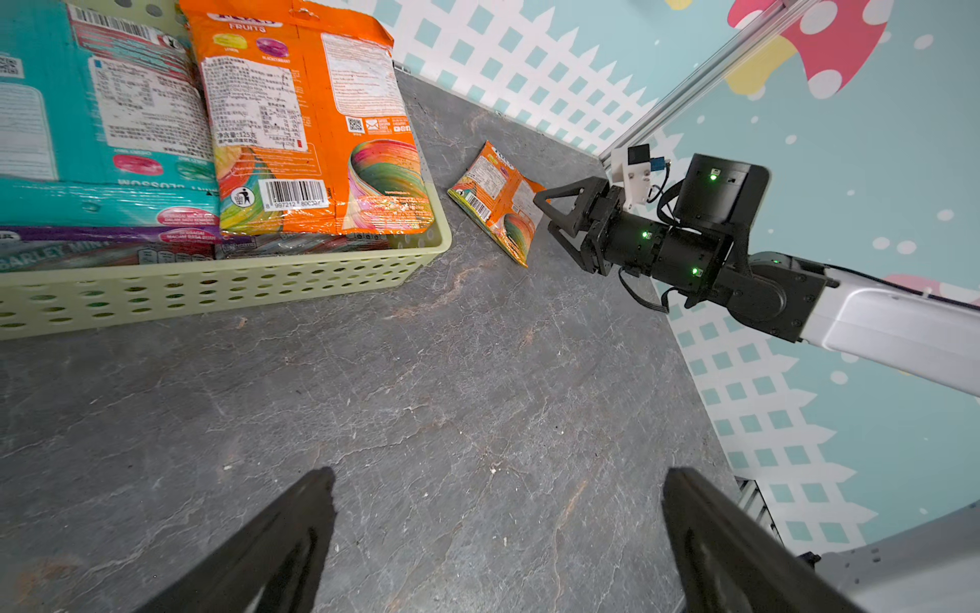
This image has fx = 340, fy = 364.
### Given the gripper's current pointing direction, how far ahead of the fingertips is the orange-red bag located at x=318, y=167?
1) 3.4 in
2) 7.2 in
2

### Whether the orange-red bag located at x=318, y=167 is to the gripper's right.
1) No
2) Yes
1

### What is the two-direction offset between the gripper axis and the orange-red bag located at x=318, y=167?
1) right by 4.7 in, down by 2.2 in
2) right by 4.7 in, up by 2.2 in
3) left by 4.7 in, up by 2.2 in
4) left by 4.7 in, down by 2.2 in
3

